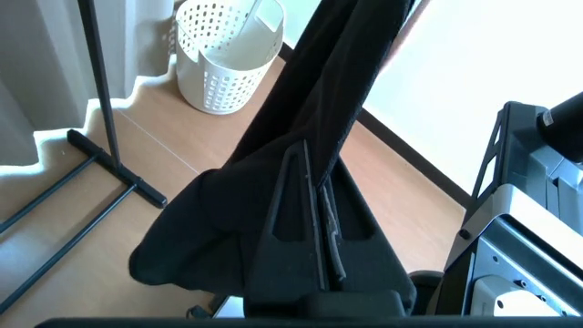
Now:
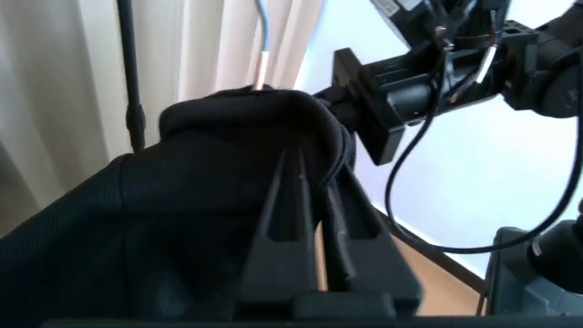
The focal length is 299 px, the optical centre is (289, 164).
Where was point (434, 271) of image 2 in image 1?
[397, 161]
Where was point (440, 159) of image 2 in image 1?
[427, 46]
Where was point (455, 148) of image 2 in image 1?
[446, 34]
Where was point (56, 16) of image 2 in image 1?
out of view
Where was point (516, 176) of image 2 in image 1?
[497, 68]
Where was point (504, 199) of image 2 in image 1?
[479, 93]
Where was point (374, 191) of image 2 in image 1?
hidden
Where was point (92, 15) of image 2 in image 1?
out of view
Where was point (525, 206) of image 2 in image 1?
[496, 100]
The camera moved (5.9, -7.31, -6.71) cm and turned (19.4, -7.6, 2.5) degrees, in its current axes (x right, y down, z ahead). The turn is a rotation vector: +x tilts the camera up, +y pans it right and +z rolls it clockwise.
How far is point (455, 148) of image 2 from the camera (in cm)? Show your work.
Same point in image 1: (446, 34)
Lens distortion: small
With the camera's turn undone = (446, 34) rotated by (-19.4, 7.6, -2.5) degrees = (480, 130)
Parallax in x = 480 − 455 = 25 px
Pixels from centre = 480 − 289 = 191 px
Depth = (focal length × move right − pixels from centre × move ahead) ÷ parallax = (299 × 5.9 − 191 × (-6.71)) ÷ 25 = (1764.1 − (-1281.61)) ÷ 25 = 3045.71 ÷ 25 = 121.8 cm
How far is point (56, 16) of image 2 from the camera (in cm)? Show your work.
Same point in image 1: out of view, so can't triangulate
Depth ≈ 53.1 cm
